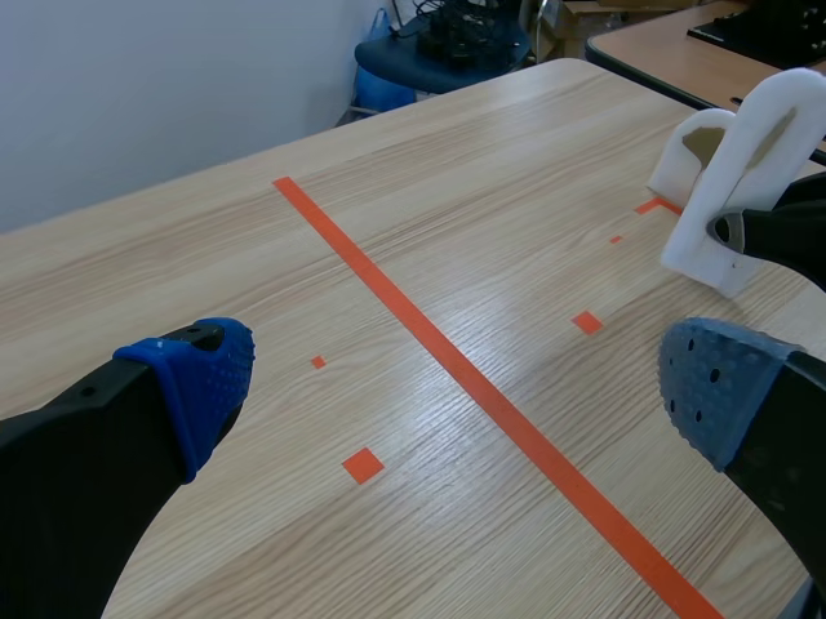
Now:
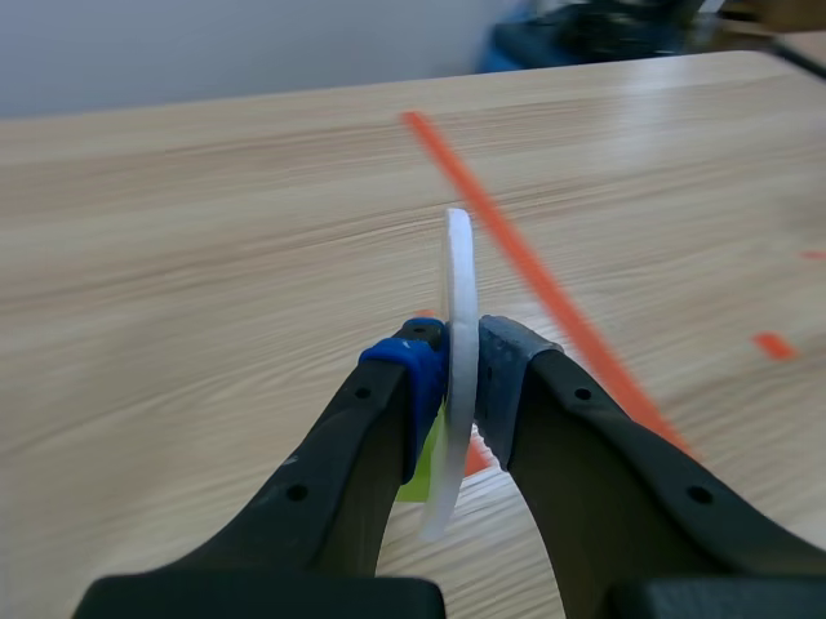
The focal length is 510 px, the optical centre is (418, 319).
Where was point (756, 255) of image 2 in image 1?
[575, 249]
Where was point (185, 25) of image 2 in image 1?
[54, 115]
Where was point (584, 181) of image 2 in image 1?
[434, 213]
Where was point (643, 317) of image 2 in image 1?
[489, 322]
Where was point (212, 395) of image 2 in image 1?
hidden
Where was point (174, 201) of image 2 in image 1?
[87, 309]
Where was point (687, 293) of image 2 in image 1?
[522, 293]
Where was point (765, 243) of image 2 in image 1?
[582, 236]
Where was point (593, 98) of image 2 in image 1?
[436, 133]
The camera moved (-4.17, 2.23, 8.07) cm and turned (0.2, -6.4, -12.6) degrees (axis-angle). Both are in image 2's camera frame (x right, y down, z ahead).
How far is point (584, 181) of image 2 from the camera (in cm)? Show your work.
Match in image 1: (434, 213)
Lens distortion: small
Corrected for the turn = (434, 213) rotated by (-0.2, 6.4, 12.6) degrees = (514, 226)
Shift in x = 514 - 584 = -70 px
Pixels from centre = 514 - 418 = 96 px
Depth = (focal length * move right - pixels from centre * move ahead) / shift = (510 * (-4.17) - 96 * 8.07) / (-70) = (-2126.7 - 774.72) / (-70) = -2901.42 / (-70) = 41.4 cm
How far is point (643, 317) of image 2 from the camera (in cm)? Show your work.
Match in image 1: (489, 322)
Lens distortion: small
Corrected for the turn = (489, 322) rotated by (-0.2, 6.4, 12.6) degrees = (545, 346)
Shift in x = 545 - 643 = -98 px
Pixels from centre = 545 - 418 = 127 px
Depth = (focal length * move right - pixels from centre * move ahead) / shift = (510 * (-4.17) - 127 * 8.07) / (-98) = (-2126.7 - 1024.89) / (-98) = -3151.59 / (-98) = 32.2 cm
